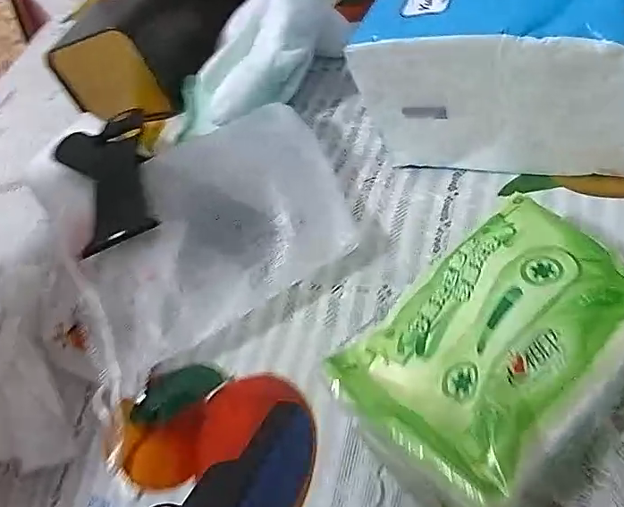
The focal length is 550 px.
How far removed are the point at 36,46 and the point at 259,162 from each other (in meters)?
0.470

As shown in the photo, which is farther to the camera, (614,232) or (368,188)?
(368,188)

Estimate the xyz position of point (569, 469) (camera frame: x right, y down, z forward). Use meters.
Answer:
(0.059, 0.053, 0.115)

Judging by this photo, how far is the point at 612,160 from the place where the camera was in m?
0.153

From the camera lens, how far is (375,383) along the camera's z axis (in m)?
0.109

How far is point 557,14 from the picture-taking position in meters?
0.133

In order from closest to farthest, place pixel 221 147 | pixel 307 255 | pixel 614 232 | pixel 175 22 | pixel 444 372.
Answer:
pixel 444 372, pixel 614 232, pixel 307 255, pixel 221 147, pixel 175 22

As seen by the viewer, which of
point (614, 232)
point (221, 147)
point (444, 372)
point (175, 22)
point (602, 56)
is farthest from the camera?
point (175, 22)

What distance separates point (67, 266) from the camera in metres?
0.198

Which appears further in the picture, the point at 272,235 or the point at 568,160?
the point at 272,235

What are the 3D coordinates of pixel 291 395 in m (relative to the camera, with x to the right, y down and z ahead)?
(-0.007, 0.042, 0.161)

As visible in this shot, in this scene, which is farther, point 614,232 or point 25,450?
point 25,450

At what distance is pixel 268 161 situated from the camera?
21.8cm

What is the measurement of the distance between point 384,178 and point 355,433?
9.3 centimetres

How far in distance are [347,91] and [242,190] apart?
0.069 m

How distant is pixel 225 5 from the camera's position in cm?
30.7

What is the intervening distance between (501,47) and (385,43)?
3.5 cm

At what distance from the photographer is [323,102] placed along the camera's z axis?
0.797 feet

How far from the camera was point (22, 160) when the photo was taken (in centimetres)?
35.5

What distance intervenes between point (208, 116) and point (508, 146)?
0.461 feet

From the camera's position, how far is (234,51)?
0.847 feet

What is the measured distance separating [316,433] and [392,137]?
3.97 inches

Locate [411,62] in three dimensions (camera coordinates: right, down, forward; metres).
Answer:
(0.027, -0.057, 0.156)
